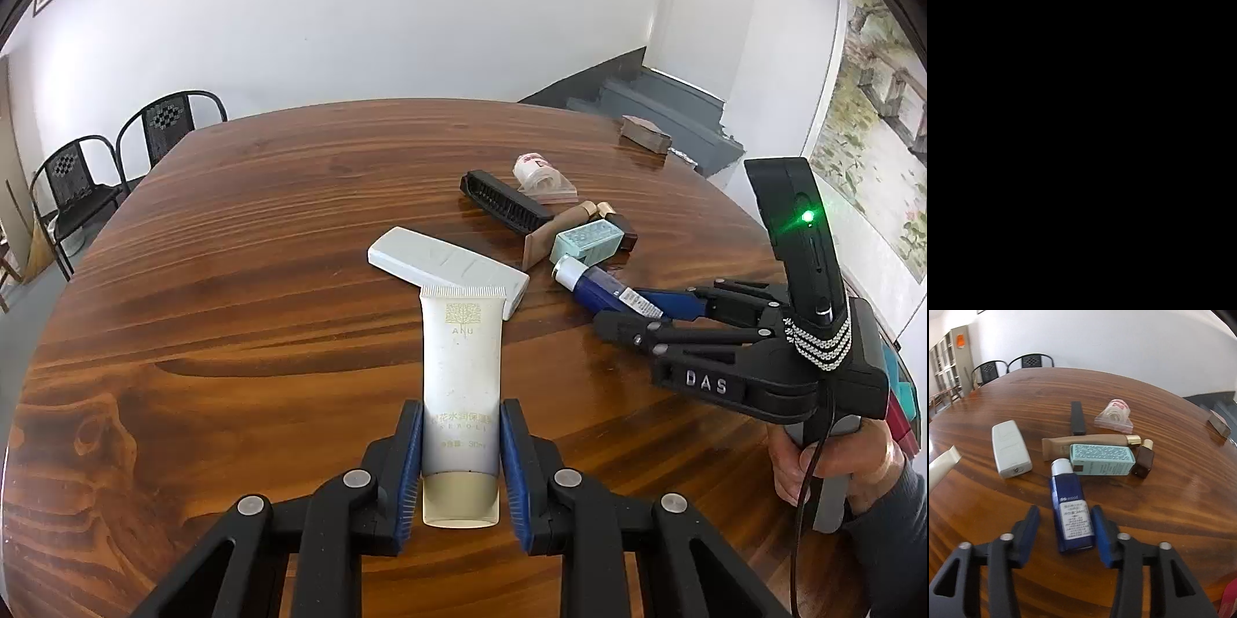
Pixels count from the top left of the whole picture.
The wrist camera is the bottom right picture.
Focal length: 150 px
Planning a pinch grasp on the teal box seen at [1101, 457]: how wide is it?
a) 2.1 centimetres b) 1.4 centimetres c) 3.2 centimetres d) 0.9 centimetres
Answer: c
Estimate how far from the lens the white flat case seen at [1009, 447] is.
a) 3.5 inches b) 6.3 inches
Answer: b
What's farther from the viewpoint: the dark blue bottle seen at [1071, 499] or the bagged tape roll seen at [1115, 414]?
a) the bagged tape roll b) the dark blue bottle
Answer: a
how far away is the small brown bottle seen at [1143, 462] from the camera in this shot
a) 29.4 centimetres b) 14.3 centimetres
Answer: b
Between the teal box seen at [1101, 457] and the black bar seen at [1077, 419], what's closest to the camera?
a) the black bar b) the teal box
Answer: b
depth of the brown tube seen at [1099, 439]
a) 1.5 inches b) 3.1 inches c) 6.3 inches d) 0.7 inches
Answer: c
